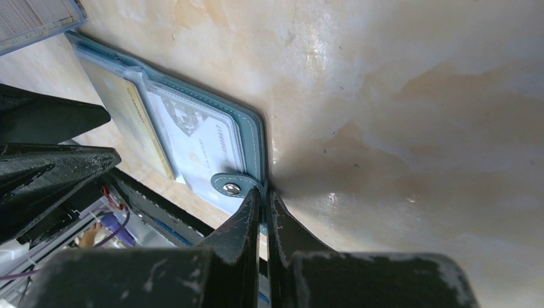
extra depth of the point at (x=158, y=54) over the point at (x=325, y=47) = 0.056 m
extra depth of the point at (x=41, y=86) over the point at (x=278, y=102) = 0.256 m
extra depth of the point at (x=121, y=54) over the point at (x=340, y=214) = 0.027 m
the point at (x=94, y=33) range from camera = 0.163 m
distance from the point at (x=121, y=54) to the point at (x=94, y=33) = 0.031 m
